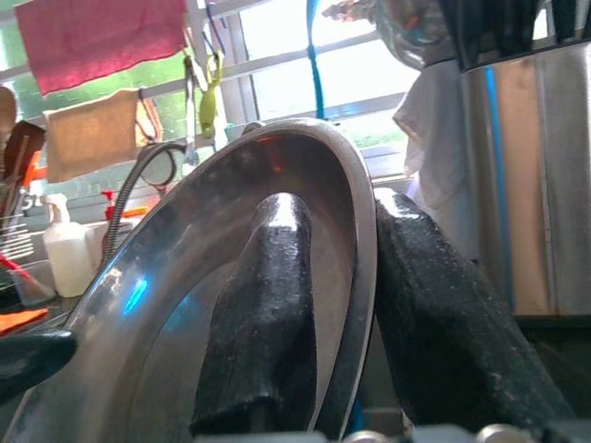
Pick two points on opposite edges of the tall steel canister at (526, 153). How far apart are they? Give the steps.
Physical span ≈ 21.2 cm
Endpoints: (526, 56), (526, 314)
Span in the image = 314 - 56 = 258 px
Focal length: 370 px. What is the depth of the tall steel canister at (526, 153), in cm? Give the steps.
Distance = focal length × physical span / span in the image = 370 × 21.2 / 258 = 30.4 cm
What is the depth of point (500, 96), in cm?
30.0
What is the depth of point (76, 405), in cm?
18.6
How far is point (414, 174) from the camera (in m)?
0.53
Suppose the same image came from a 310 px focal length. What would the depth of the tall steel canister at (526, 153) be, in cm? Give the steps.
Distance = focal length × physical span / span in the image = 310 × 21.2 / 258 = 25.5 cm
